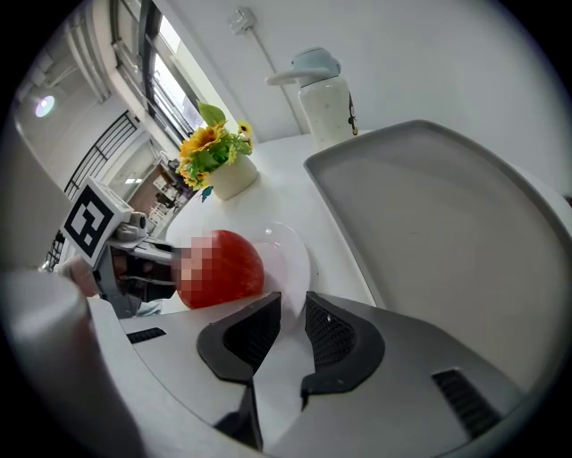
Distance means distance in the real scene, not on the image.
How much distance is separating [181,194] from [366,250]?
468.7 cm

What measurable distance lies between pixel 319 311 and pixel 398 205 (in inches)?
4.66

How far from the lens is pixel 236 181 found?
0.936ft

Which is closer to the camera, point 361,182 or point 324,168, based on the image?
point 361,182

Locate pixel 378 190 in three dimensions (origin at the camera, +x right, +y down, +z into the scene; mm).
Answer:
(95, -38, 130)

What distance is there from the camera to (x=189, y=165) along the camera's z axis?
0.214 m

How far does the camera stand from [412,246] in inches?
3.39

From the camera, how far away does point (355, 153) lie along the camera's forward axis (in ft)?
0.591

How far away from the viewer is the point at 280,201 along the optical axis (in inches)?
8.65

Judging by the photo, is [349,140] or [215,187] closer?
[349,140]

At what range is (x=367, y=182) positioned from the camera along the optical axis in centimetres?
14.2

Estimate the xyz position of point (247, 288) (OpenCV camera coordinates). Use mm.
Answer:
(-43, 61, 120)

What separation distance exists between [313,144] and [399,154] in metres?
0.222

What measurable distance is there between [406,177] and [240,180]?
0.301m

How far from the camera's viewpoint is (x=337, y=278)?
0.114 metres

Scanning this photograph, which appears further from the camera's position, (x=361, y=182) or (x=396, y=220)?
(x=361, y=182)

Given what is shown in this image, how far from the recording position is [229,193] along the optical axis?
0.989ft
